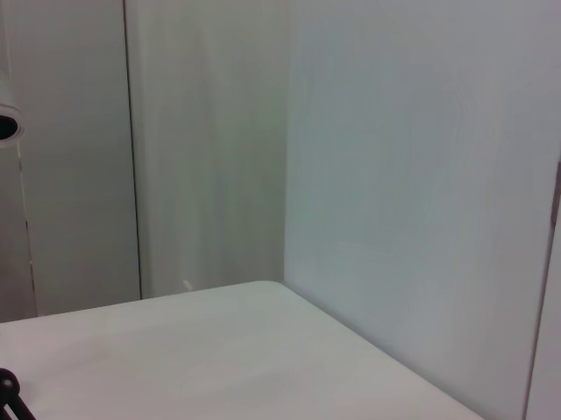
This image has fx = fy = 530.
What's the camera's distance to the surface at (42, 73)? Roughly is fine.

approximately 1.66 m

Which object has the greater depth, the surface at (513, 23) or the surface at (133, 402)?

the surface at (133, 402)

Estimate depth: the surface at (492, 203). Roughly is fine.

approximately 0.46 m

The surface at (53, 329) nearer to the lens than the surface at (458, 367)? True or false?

false

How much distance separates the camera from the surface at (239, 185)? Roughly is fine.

approximately 1.14 m

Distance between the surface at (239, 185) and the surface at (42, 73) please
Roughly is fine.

approximately 0.92 m

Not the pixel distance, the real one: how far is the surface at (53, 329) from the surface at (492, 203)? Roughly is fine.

approximately 0.51 m

